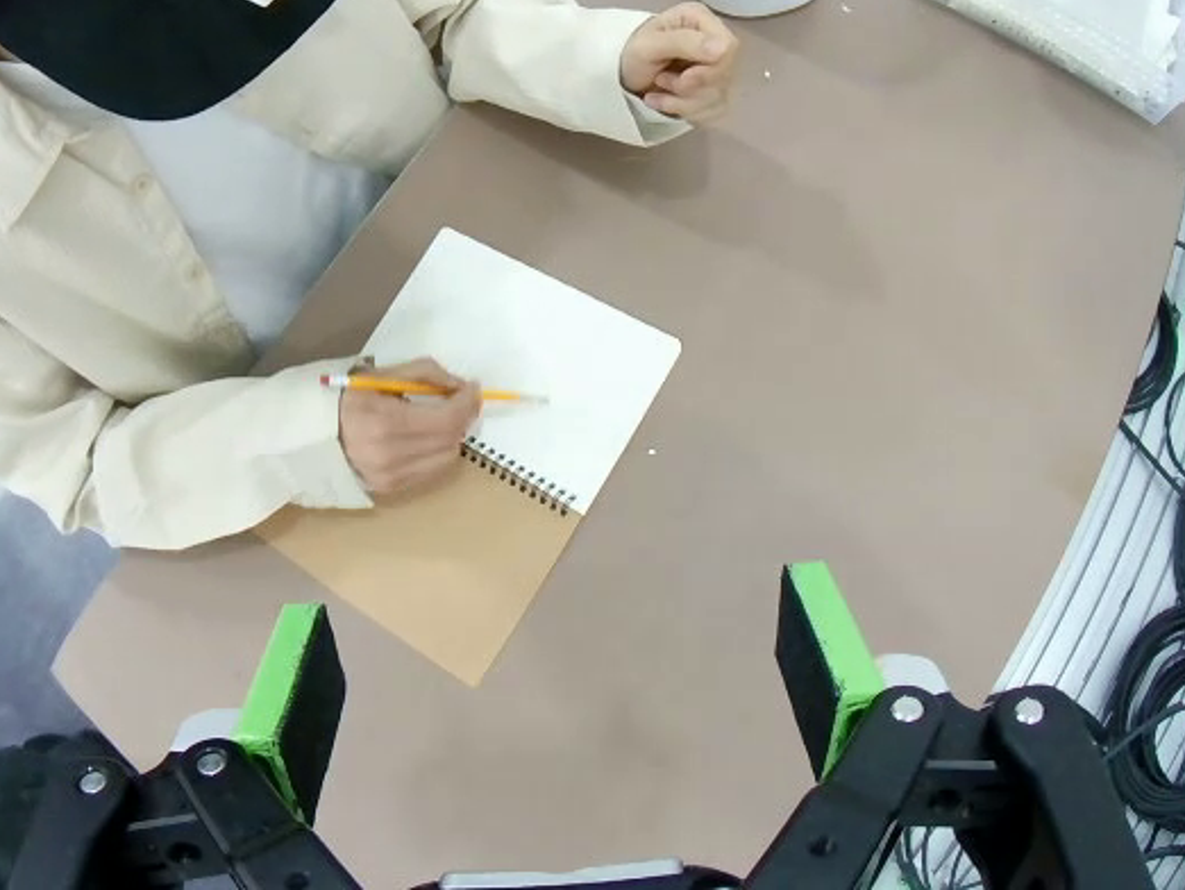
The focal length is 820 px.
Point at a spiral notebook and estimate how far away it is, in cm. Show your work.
Location: (446, 561)
Edge pixels: (366, 614), (563, 285)
Span in pixels = sqrt((563 - 366)^2 + (614 - 285)^2) = 383 px
Real span ≈ 28.0 cm
Depth = focal length * real span / span in pixels = 820 * 28.0 / 383 = 59.9 cm
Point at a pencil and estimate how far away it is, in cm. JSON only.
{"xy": [380, 384], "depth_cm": 52.7}
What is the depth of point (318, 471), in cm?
53.0
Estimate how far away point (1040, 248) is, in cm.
53.2
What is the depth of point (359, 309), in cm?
63.6
